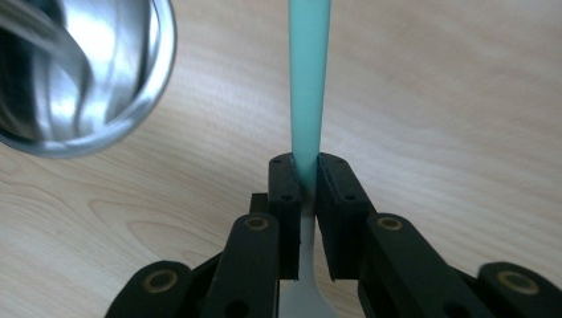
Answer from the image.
(1) Guess how far the teal handle near <309, 80> is from the lens. Report lengths in cm. Number only.
Solution: 8.3
(2) Estimate the camera's range to the spot at pixel <427, 277>. Report lengths in cm. Number only.
Solution: 5.3
(3) What's the camera depth reading for the spot at pixel <106, 228>? Report lengths in cm. Number only.
Solution: 17.9
(4) What's the depth to the spot at pixel <557, 206>? Report lengths in cm. Number only.
Solution: 16.4
